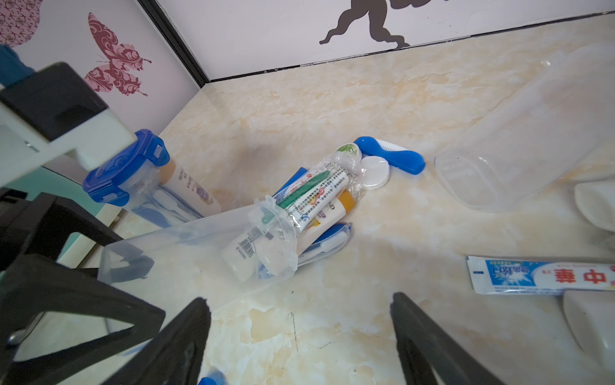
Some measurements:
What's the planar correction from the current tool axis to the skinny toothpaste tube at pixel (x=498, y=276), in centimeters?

right: 16.0 centimeters and down: 5.1 centimeters

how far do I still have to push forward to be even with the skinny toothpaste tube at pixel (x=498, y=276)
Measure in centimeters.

6.4 centimeters

